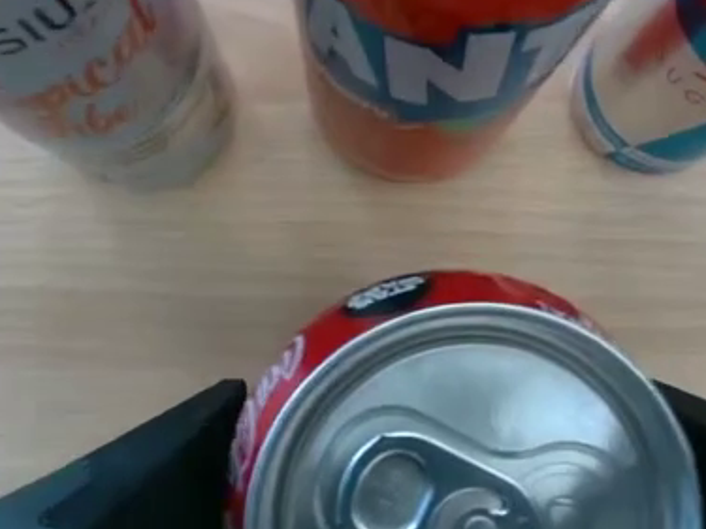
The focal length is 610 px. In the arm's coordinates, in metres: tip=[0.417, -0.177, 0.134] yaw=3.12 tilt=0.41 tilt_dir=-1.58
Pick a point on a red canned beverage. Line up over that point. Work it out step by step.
Red canned beverage: at (465, 514)
Where the gripper would land: (450, 415)
Gap right in the image ≈ -0.001 m
Gap up in the image ≈ -0.010 m
Image right, in the arm's axes = (cos(yaw), sin(yaw)) = (cos(3.12), sin(3.12)) = (-1.000, 0.022)
Image up, in the arm's axes = (-sin(yaw), cos(yaw)) = (-0.022, -1.000)
Move = gap right · image right + gap up · image up = -0.001 · (-1.000, 0.022) + (-0.010) · (-0.022, -1.000) = (0.001, 0.010) m
New position = tip + move = (0.417, -0.177) + (0.001, 0.010) = (0.418, -0.167) m
Length of the move = √(0.001² + 0.010²) = 0.010 m
Lined up before the move (within 0.02 m)? 0.010 < 0.02, so yes
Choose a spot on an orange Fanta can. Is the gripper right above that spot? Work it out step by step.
Orange Fanta can: at (437, 46)
Where the gripper would land: (450, 415)
Gap right in the image ≈ -0.003 m
Gap up in the image ≈ 0.060 m
Image right, in the arm's axes = (cos(yaw), sin(yaw)) = (cos(3.12), sin(3.12)) = (-1.000, 0.022)
Image up, in the arm's axes = (-sin(yaw), cos(yaw)) = (-0.022, -1.000)
Move = gap right · image right + gap up · image up = -0.003 · (-1.000, 0.022) + 0.060 · (-0.022, -1.000) = (0.002, -0.060) m
New position = tip + move = (0.417, -0.177) + (0.002, -0.060) = (0.419, -0.237) m
Length of the move = √(0.002² + (-0.060)²) = 0.060 m
Lined up (within 0.02 m)? 0.060 ≥ 0.02, so no
